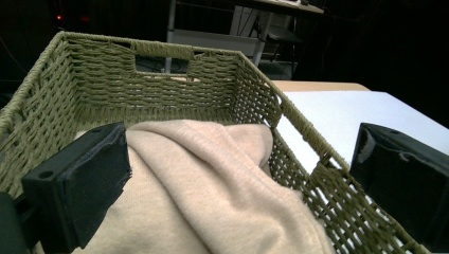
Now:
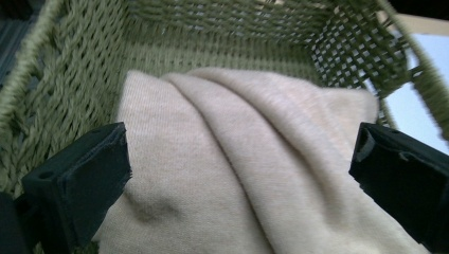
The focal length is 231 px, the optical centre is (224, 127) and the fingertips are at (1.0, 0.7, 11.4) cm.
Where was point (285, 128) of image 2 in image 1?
[193, 147]
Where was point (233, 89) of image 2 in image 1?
[158, 132]
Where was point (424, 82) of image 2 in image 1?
[286, 109]
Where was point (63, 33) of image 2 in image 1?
[28, 107]
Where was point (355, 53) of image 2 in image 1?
[254, 104]
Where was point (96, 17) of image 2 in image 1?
[53, 101]
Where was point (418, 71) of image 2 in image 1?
[283, 104]
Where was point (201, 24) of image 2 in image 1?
[141, 103]
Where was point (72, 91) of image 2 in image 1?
[32, 147]
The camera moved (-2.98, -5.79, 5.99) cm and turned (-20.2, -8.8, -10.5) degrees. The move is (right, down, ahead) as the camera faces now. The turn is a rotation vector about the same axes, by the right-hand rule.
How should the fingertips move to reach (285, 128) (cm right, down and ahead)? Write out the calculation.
In image 1: (193, 147)
Lens distortion: small
Without the rotation = (193, 147) rotated by (20.2, 8.8, 10.5) degrees = (233, 62)
Shift in y = 62 − 128 = -66 px
Pixels from centre = 62 − 127 = -65 px
Depth = (focal length × move down − pixels from centre × move ahead) ÷ shift = (231 × (-5.79) − (-65) × 5.99) ÷ (-66) = (-1337.49 − (-389.35)) ÷ (-66) = -948.14 ÷ (-66) = 14.4 cm
Right of the camera = (x − centre x) × depth ÷ focal length = (285 − 224) × 14.4 ÷ 231 = 3.8 cm
Down from the camera = (y − centre y) × depth ÷ focal length = (128 − 127) × 14.4 ÷ 231 = 0.1 cm
From the fingertips = (right, down, depth) − fingertips = (3.8, 0.1, 14.4) − (1.0, 0.7, 11.4) = (2.8, -0.6, 3.0) cm
Between the fingers? no
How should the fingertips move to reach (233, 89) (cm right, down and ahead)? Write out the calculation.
In image 1: (158, 132)
Lens distortion: small
Without the rotation = (158, 132) rotated by (20.2, 8.8, 10.5) degrees = (200, 40)
Shift in y = 40 − 89 = -49 px
Pixels from centre = 40 − 127 = -87 px
Depth = (focal length × move down − pixels from centre × move ahead) ÷ shift = (231 × (-5.79) − (-87) × 5.99) ÷ (-49) = (-1337.49 − (-521.13)) ÷ (-49) = -816.36 ÷ (-49) = 16.7 cm
Right of the camera = (x − centre x) × depth ÷ focal length = (233 − 224) × 16.7 ÷ 231 = 0.7 cm
Down from the camera = (y − centre y) × depth ÷ focal length = (89 − 127) × 16.7 ÷ 231 = -2.7 cm
From the fingertips = (right, down, depth) − fingertips = (0.7, -2.7, 16.7) − (1.0, 0.7, 11.4) = (-0.3, -3.4, 5.3) cm
Between the fingers? no
